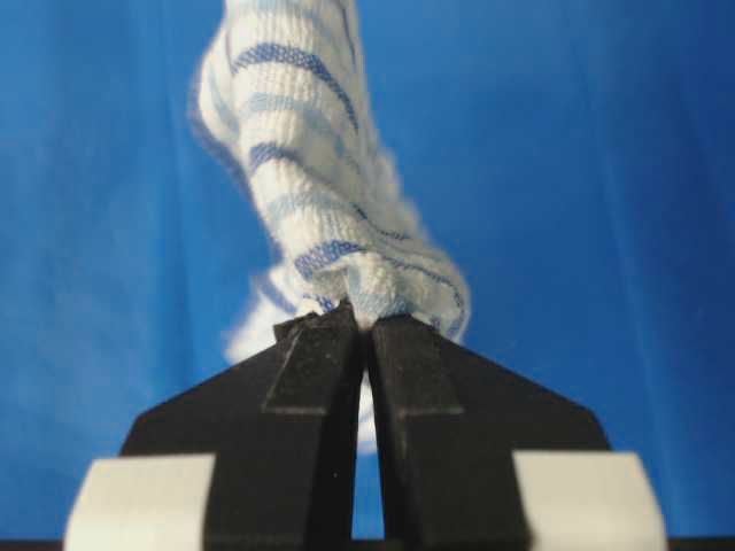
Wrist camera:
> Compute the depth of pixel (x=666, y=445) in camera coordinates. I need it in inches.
Approx. 17.1 in.
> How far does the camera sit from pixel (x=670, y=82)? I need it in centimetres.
Approx. 45.2 cm.
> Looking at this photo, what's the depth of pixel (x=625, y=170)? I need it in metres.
Approx. 0.464 m.
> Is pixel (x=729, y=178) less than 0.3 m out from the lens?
No.
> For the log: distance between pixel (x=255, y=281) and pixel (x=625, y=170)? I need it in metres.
Approx. 0.241 m.
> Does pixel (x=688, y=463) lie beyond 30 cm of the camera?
Yes.
